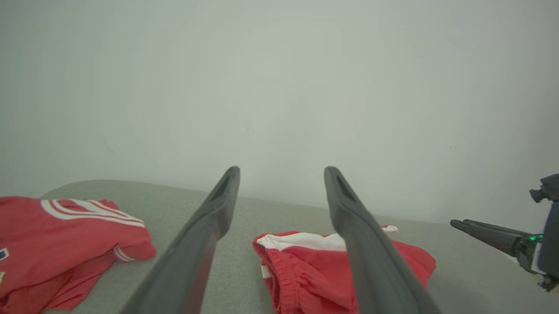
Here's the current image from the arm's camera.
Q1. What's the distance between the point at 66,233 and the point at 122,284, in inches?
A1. 3.1

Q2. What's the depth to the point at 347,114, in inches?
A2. 22.3

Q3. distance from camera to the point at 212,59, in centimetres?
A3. 47.3

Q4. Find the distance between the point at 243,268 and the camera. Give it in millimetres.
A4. 274

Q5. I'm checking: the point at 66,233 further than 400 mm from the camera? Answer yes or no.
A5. no

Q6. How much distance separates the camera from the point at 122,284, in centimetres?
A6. 22.2

